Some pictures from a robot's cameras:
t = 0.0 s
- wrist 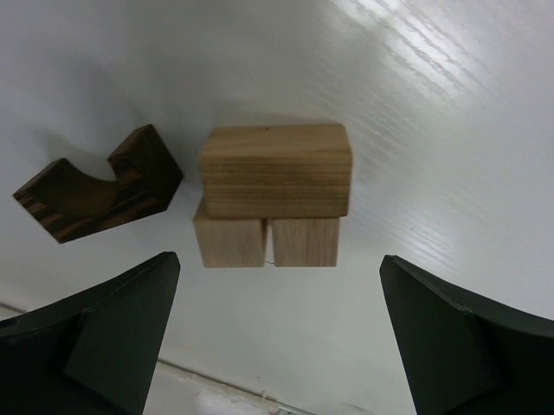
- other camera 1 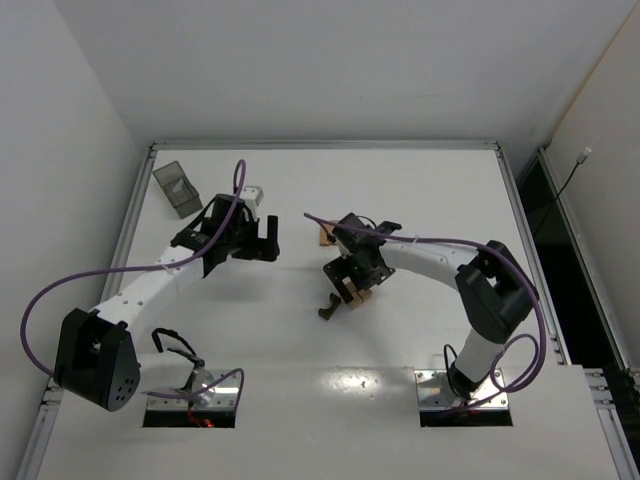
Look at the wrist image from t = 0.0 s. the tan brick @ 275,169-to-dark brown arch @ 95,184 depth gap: 3.4 centimeters
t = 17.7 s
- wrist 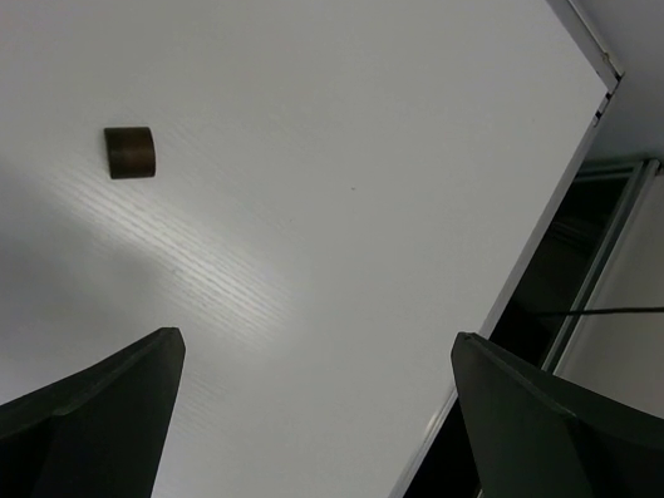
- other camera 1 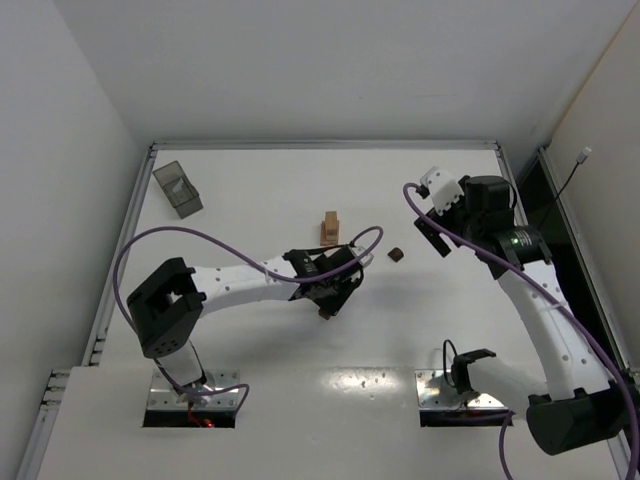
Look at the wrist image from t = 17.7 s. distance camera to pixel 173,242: 36.1 centimeters
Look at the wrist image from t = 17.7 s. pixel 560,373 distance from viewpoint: 63.7 centimeters
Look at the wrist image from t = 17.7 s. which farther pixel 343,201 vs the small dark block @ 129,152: Pixel 343,201
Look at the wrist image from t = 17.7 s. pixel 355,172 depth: 42.8 centimeters
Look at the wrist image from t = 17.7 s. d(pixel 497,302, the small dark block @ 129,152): 37.8 centimeters
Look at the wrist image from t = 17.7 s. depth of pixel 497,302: 51.3 centimeters
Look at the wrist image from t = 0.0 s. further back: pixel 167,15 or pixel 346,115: Pixel 346,115
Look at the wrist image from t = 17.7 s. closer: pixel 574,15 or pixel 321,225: Pixel 321,225
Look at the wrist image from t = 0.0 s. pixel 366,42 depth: 13.0 centimeters
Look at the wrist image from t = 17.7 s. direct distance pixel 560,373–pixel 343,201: 41.1 centimeters
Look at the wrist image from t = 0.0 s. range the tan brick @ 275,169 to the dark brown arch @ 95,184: 9.5 centimeters
